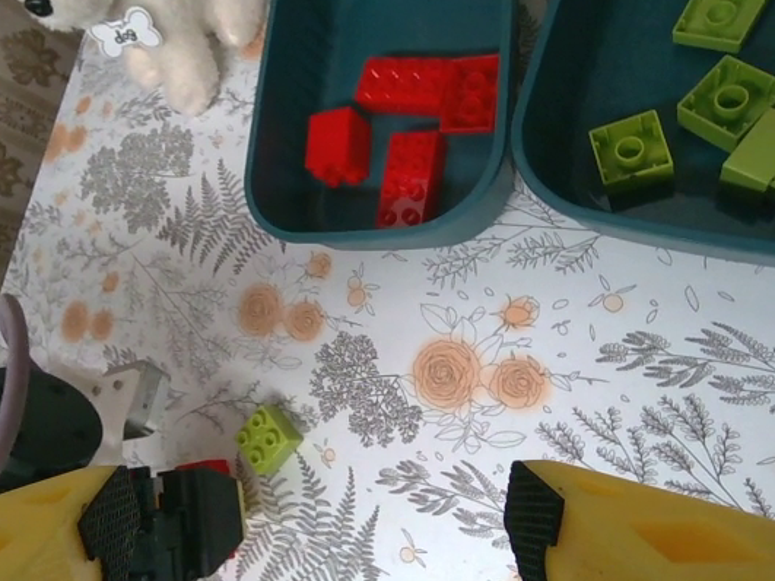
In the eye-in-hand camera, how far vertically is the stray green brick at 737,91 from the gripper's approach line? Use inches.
up by 1.5 inches
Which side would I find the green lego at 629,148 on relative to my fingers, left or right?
right
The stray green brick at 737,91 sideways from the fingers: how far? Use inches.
right by 7.8 inches
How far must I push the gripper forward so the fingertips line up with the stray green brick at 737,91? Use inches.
8.1 inches
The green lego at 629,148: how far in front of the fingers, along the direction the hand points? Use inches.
8.6 inches
